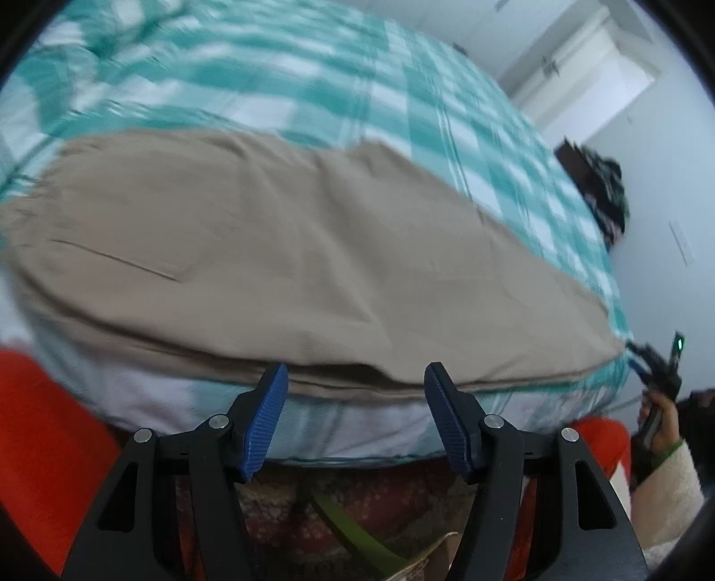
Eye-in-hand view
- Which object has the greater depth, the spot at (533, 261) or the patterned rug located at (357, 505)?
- My answer is the patterned rug located at (357, 505).
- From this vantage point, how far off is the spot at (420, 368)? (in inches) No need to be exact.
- Its depth is about 7 in.
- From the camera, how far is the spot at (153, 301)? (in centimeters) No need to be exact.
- About 13 cm from the camera.
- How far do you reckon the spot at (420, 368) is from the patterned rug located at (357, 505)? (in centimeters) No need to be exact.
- Roughly 60 cm in a straight line.
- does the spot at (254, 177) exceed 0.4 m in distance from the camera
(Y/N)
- N
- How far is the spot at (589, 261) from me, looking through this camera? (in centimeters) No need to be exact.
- That's 52 cm.
